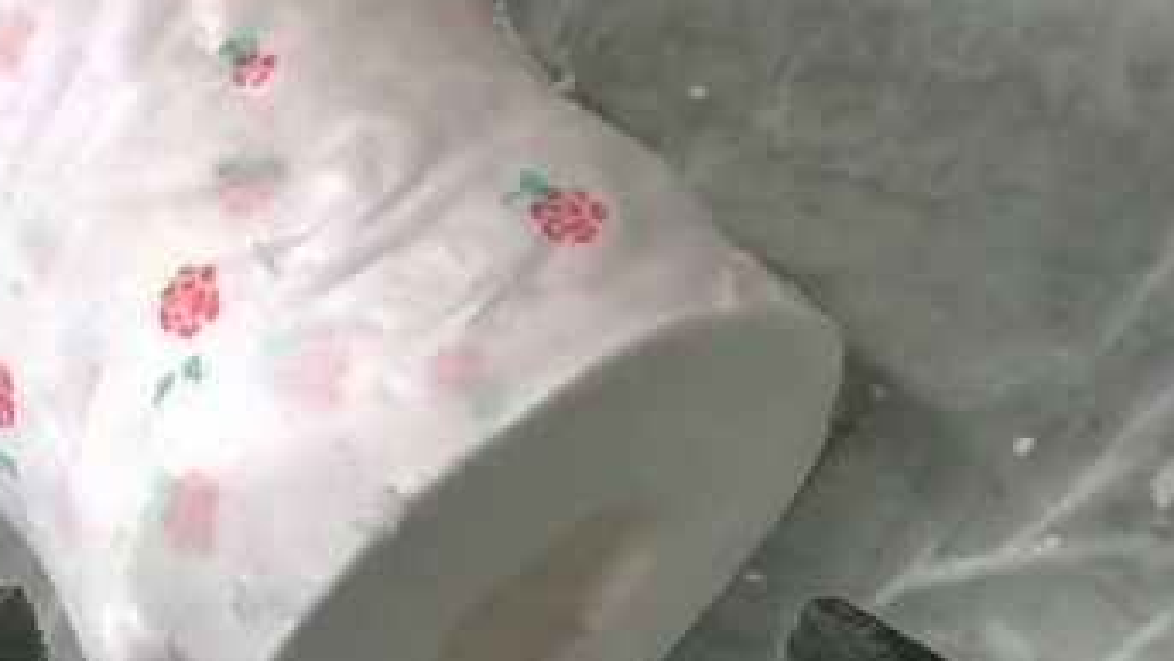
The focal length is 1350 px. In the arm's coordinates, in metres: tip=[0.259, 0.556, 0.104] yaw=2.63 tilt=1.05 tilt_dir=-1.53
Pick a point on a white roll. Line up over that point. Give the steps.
White roll: at (381, 412)
Where the gripper would land: (436, 608)
Offset right in the picture ≈ -0.001 m
Offset up in the picture ≈ 0.021 m
Picture right, in the arm's axes = (cos(yaw), sin(yaw)) = (cos(2.63), sin(2.63)) = (-0.872, 0.490)
Picture up, in the arm's axes = (-sin(yaw), cos(yaw)) = (-0.490, -0.872)
Move = offset right × picture right + offset up × picture up = -0.001 × (-0.872, 0.490) + 0.021 × (-0.490, -0.872) = (-0.009, -0.019) m
Goal = tip + move = (0.259, 0.556) + (-0.009, -0.019) = (0.250, 0.537) m
Distance to move = √((-0.009)² + (-0.019)²) = 0.021 m
Lined up to begin with (within 0.02 m)? 0.021 ≥ 0.02, so no
